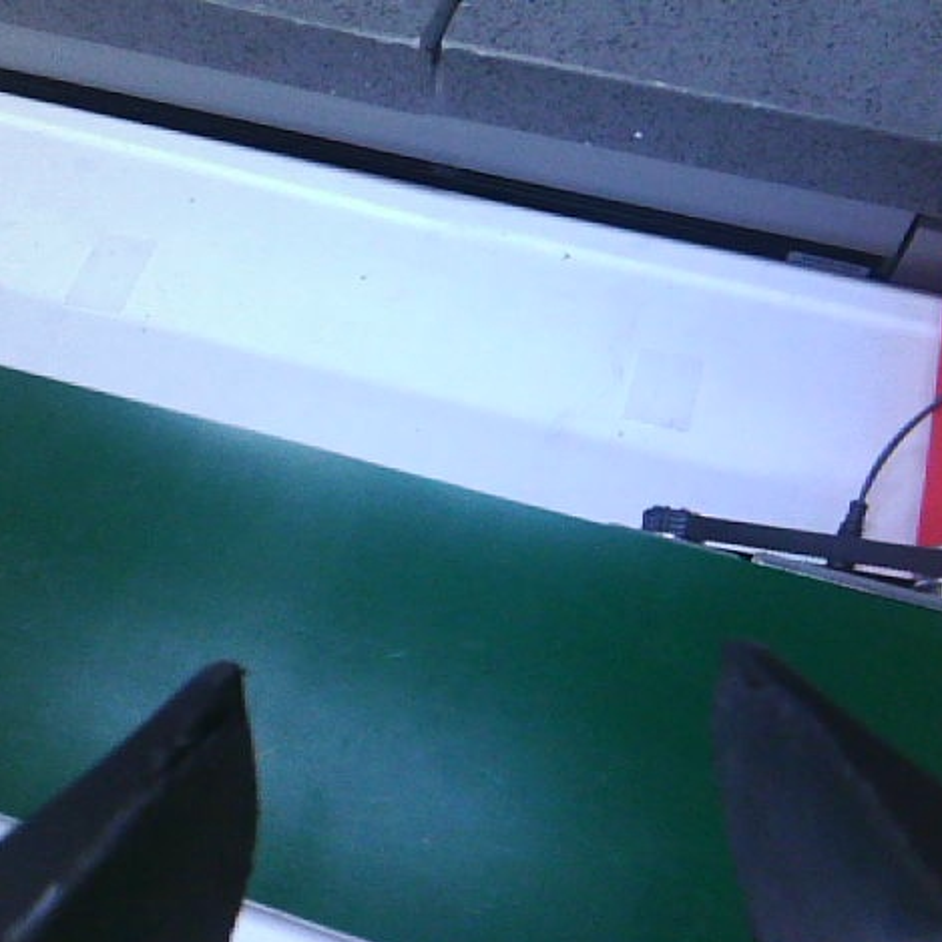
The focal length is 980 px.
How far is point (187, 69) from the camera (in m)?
0.507
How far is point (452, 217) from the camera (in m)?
0.505
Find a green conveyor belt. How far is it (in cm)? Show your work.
Location: (483, 671)
Opposite edges: (312, 916), (425, 481)
Apparent size = sqrt((425 - 312)^2 + (916 - 481)^2) = 449 px
Real size: about 14.2 cm
Distance = focal length * real size / apparent size = 980 * 14.2 / 449 = 31.0 cm
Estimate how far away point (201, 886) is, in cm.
9.4
